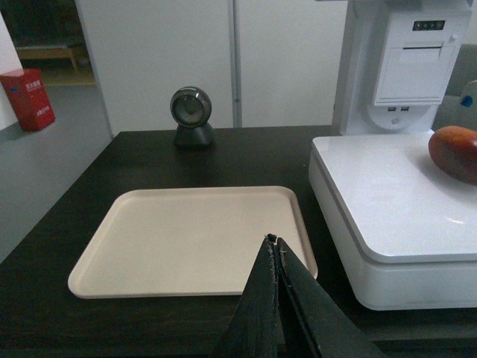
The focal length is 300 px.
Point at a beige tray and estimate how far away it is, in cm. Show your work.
Location: (168, 242)
Edges: (88, 244), (308, 238)
Span in pixels = sqrt((308 - 88)**2 + (244 - 238)**2) = 220 px
Physical span ~ 30.7 cm
Distance = focal length * physical span / span in pixels = 300 * 30.7 / 220 = 41.9 cm
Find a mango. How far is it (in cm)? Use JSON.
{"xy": [452, 145], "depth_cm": 37.4}
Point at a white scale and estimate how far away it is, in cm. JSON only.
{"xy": [403, 268], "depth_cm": 28.9}
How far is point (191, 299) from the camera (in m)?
0.351
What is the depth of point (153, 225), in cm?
46.5
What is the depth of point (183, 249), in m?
0.419
